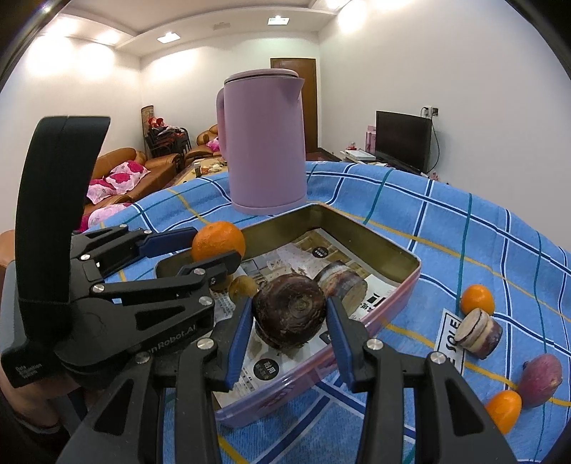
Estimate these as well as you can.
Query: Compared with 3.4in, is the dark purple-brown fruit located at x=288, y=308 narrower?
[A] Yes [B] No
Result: [A] Yes
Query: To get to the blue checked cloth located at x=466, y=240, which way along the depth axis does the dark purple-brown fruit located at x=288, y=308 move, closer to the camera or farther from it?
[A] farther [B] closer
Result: [A] farther
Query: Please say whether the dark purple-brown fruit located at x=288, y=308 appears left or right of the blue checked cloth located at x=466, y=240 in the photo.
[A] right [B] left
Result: [B] left
